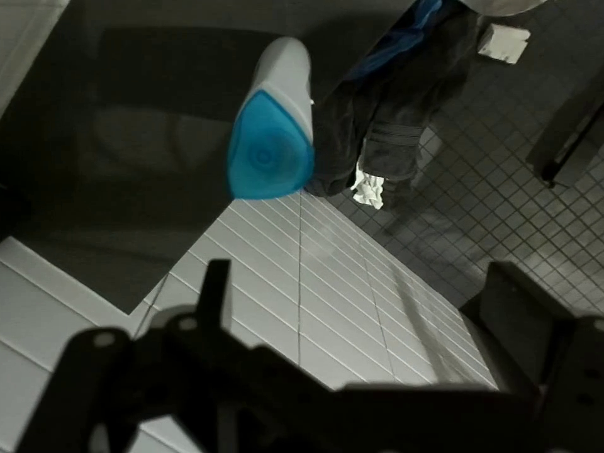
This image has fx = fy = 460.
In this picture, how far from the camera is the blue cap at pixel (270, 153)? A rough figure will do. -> about 8 inches
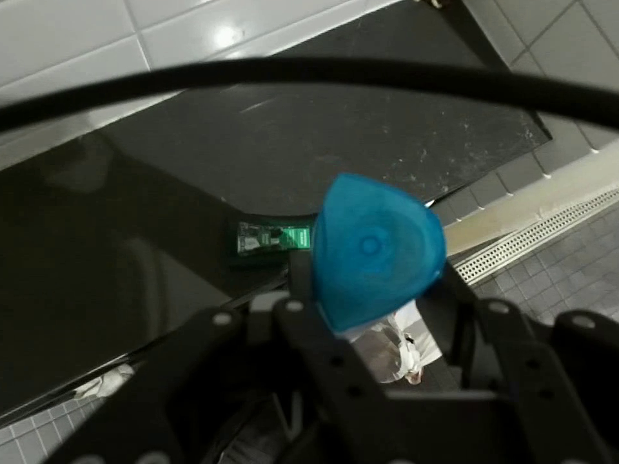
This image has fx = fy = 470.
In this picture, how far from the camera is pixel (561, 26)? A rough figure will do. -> about 17 inches
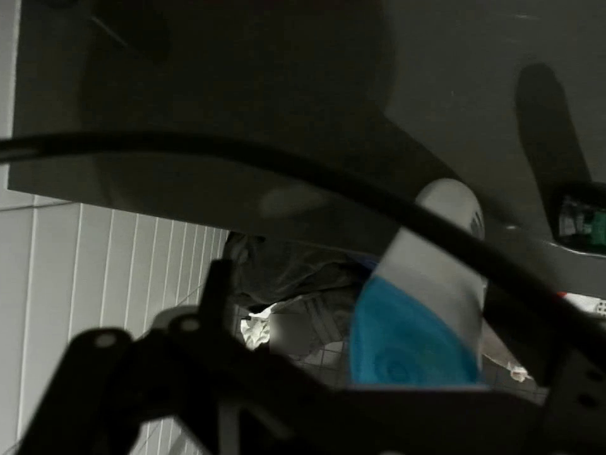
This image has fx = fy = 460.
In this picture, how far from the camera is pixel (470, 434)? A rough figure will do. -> about 3 inches
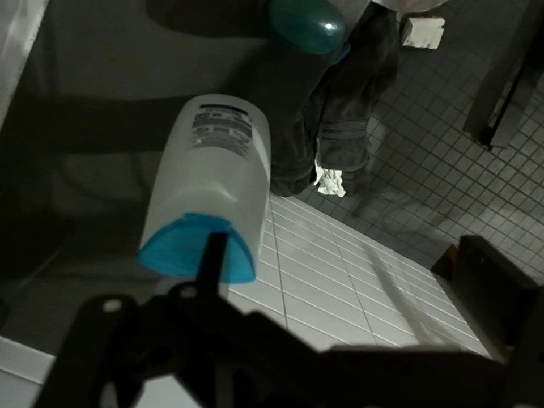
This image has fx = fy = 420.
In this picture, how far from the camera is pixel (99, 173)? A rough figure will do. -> about 14 inches
